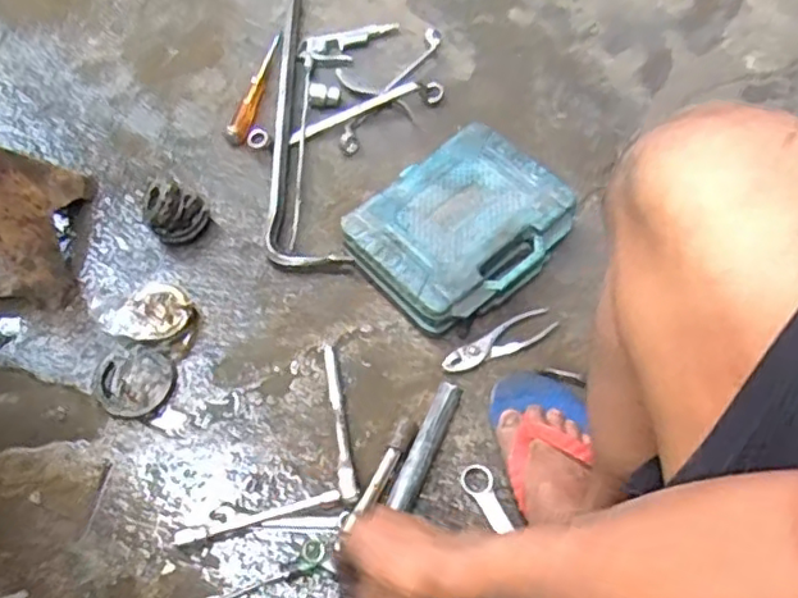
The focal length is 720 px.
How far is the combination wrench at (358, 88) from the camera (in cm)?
98.4
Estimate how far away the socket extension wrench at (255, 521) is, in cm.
75.3
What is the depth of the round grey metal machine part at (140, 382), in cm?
81.3
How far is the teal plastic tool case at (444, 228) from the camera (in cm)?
87.0
